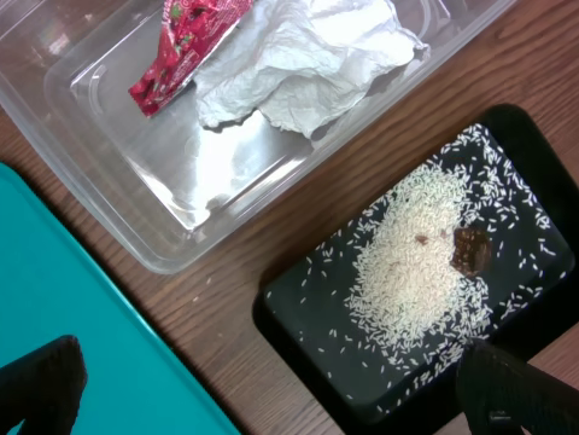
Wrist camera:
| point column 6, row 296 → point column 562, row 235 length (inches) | 19.5 |
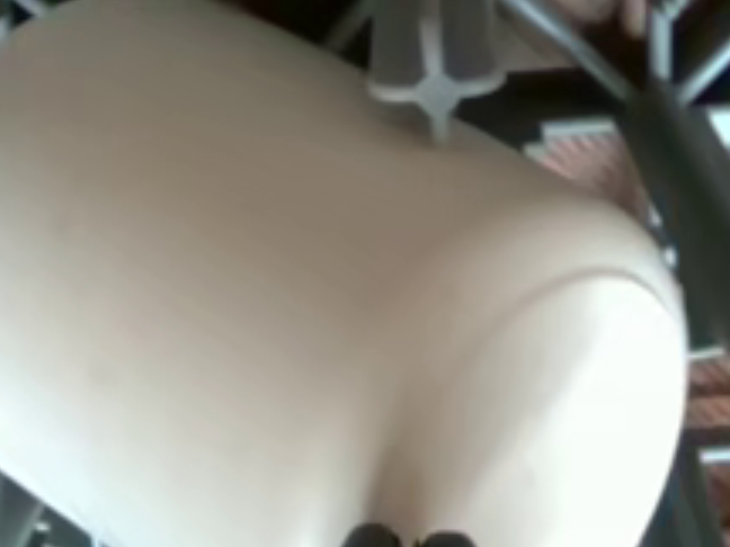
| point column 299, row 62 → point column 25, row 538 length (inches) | 3.3 |
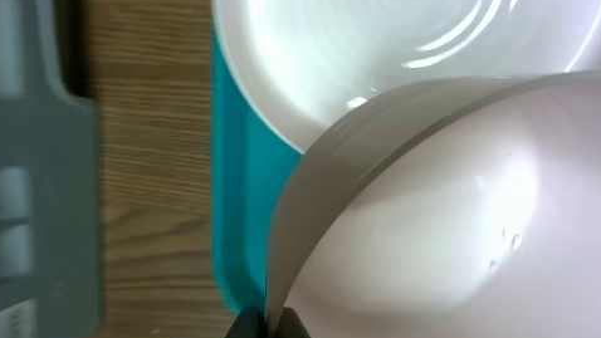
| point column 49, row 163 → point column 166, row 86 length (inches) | 3.1 |
